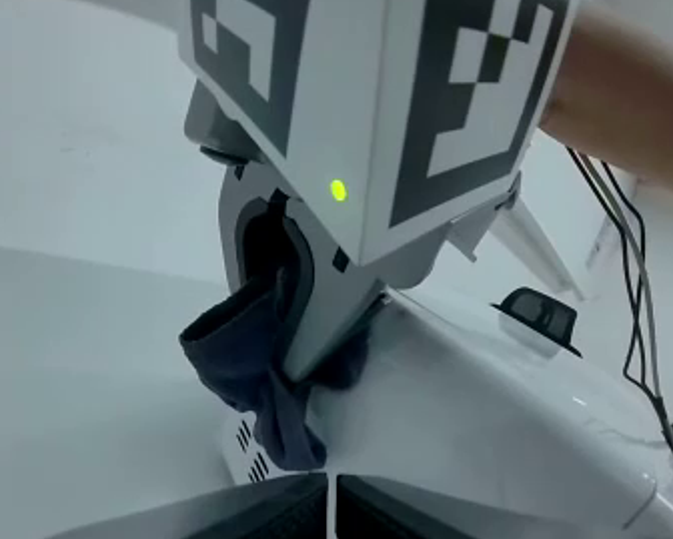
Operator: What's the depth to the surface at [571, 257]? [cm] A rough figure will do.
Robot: 210 centimetres
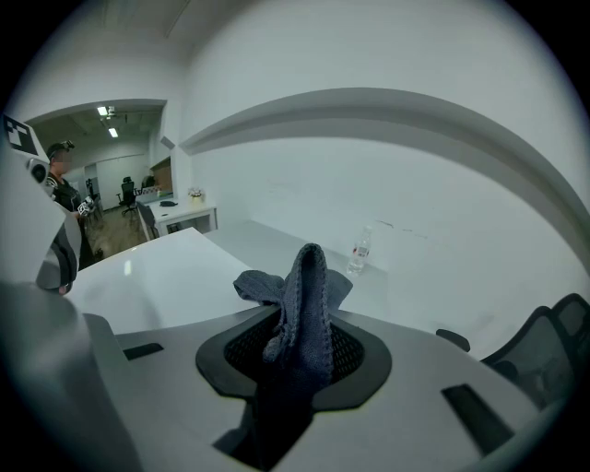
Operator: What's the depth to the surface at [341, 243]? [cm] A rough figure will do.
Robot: 72 centimetres
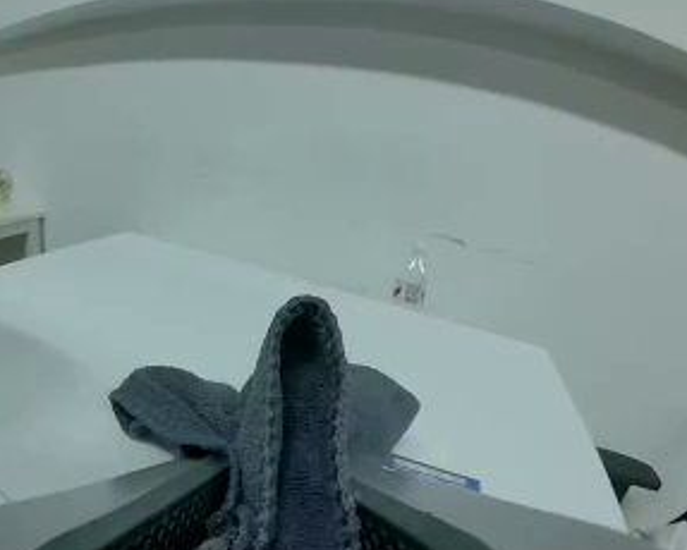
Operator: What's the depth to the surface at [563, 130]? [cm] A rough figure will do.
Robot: 74 centimetres
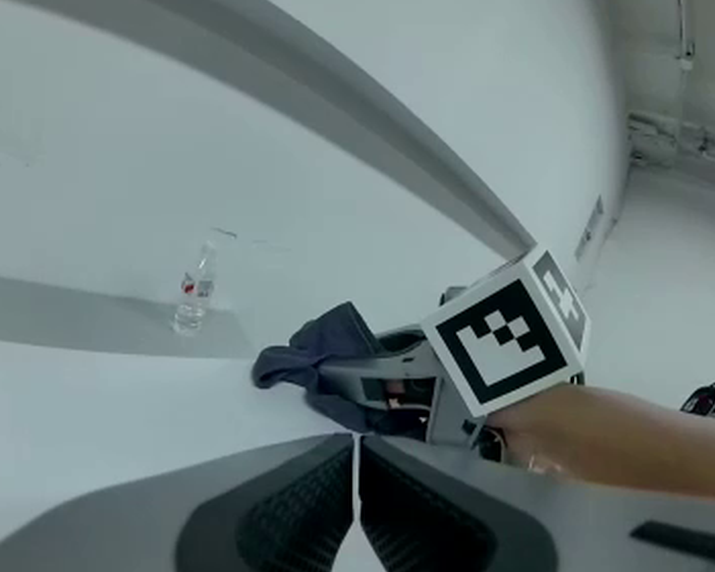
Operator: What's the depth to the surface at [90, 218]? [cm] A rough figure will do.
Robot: 56 centimetres
